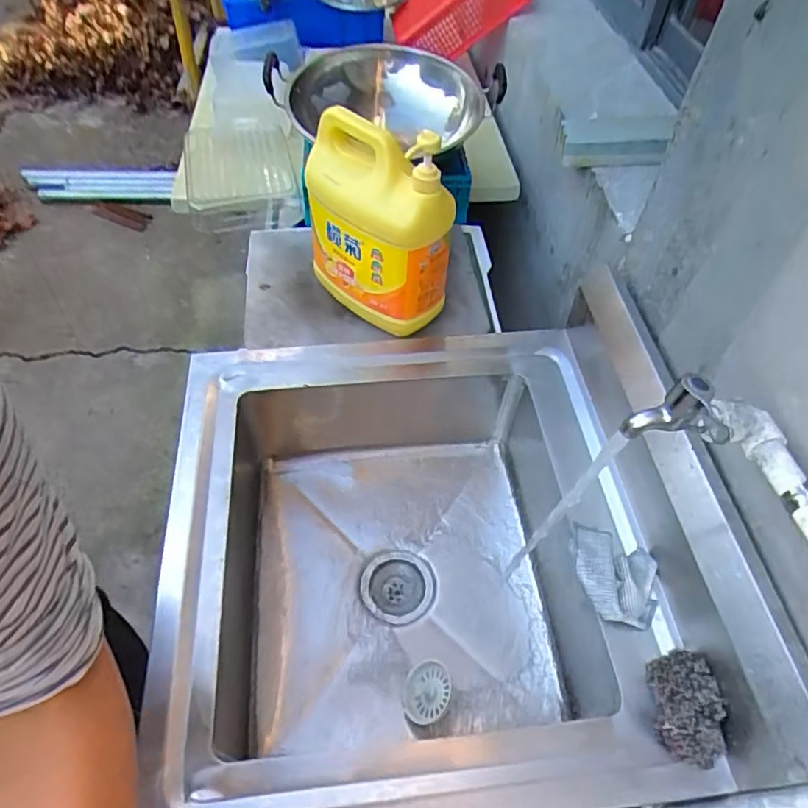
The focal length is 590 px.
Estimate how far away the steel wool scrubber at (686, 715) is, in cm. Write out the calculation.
Endpoints: (679, 649), (702, 768)
True span ≈ 11.9 cm
Apparent span = √((702 - 679)² + (768 - 649)²) = 121 px
Distance = focal length · true span / apparent span = 590 · 11.9 / 121 = 58.0 cm
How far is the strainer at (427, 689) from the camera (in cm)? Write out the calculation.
Endpoints: (427, 660), (427, 726)
True span ≈ 8.6 cm
Apparent span = 726 - 660 = 66 px
Distance = focal length · true span / apparent span = 590 · 8.6 / 66 = 76.9 cm
